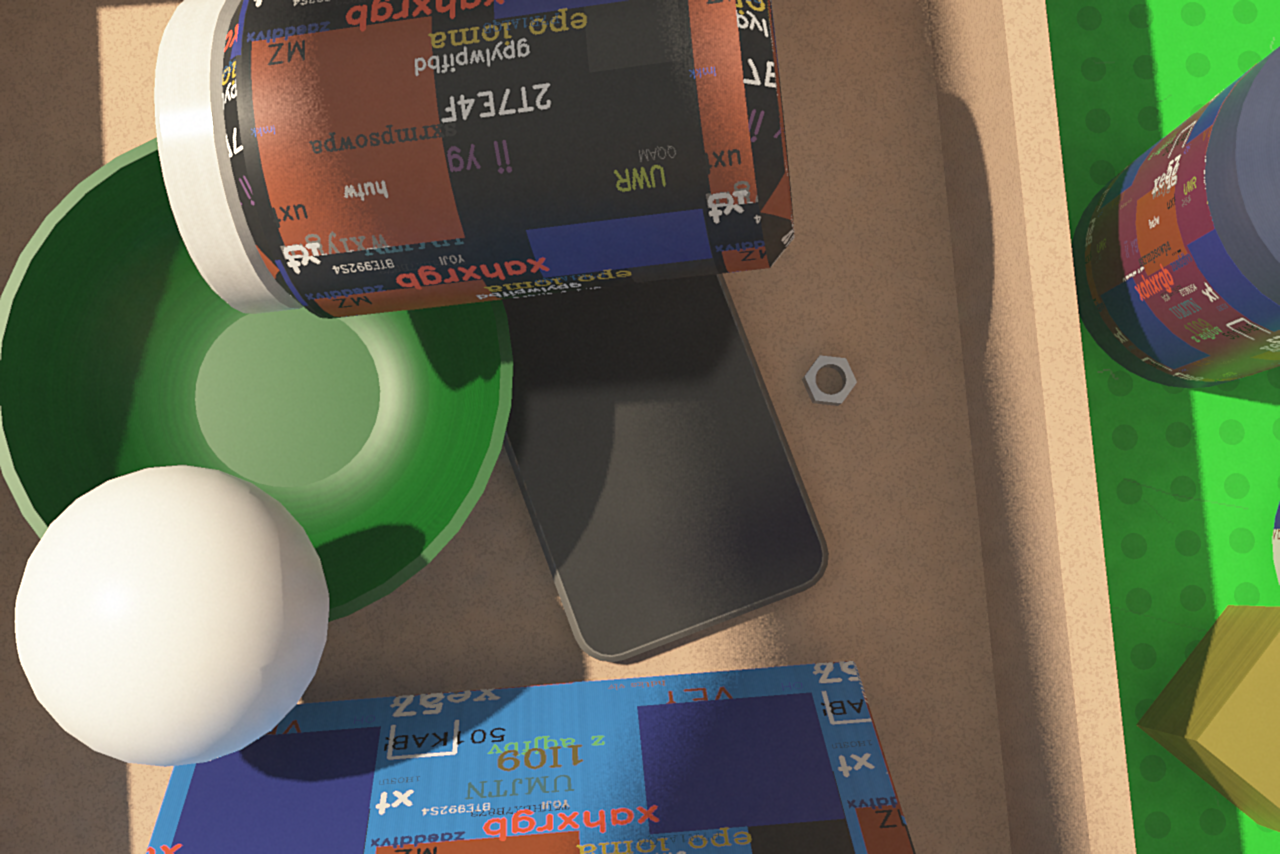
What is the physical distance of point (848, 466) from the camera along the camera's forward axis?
42.7 centimetres

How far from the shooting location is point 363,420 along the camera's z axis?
1.380 feet

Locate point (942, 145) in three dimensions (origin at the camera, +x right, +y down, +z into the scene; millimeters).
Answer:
(88, -82, 436)

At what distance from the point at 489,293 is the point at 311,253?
0.131ft

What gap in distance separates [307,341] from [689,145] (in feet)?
0.542

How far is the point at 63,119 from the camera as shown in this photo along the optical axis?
1.416 ft

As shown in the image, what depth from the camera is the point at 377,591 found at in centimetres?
37.2

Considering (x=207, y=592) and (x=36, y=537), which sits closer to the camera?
(x=207, y=592)

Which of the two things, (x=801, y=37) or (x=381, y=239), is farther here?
(x=801, y=37)

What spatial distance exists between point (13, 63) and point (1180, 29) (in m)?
0.341

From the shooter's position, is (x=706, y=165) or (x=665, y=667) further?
(x=665, y=667)

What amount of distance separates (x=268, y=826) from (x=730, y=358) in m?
0.173

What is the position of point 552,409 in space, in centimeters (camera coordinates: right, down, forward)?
(-2.4, -0.5, 41.8)

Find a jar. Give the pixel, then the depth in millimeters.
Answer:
(469,147), 301 millimeters

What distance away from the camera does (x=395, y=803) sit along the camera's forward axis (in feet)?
1.173

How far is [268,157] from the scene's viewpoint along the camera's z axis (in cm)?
30.6

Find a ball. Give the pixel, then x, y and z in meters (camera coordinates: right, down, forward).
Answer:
(172, 616), at (-0.095, 0.038, 0.305)

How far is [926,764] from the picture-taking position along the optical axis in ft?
1.374

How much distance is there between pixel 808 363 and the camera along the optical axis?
16.91 inches
